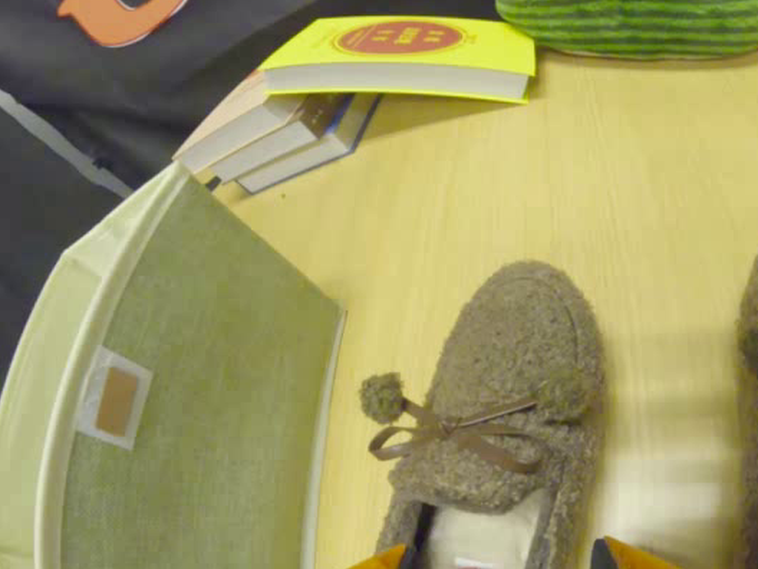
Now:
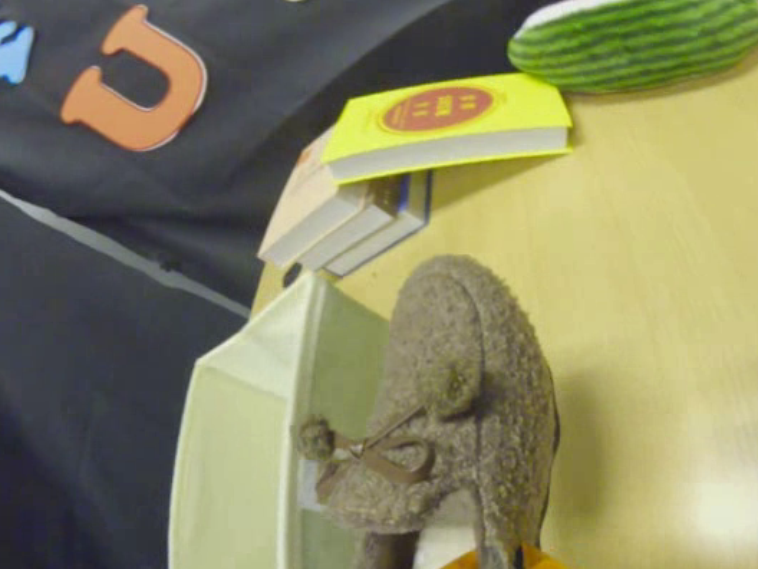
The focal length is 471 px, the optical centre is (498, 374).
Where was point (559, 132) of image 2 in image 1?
[518, 80]
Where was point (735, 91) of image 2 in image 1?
[727, 80]
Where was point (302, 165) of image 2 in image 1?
[250, 77]
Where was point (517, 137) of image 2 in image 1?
[471, 76]
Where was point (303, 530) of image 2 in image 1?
[81, 465]
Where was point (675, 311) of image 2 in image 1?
[587, 284]
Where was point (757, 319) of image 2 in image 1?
[682, 311]
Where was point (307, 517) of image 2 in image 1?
[89, 450]
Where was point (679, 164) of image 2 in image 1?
[640, 134]
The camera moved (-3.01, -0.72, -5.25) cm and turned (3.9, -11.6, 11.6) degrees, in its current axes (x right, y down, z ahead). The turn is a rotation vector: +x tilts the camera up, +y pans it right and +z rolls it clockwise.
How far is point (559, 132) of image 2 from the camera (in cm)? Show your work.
Match in image 1: (518, 80)
Lens distortion: too large to triangulate
Estimated depth ~ 42.7 cm
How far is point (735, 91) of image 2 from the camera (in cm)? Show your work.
Match in image 1: (727, 80)
Lens distortion: too large to triangulate
Estimated depth ~ 34.3 cm
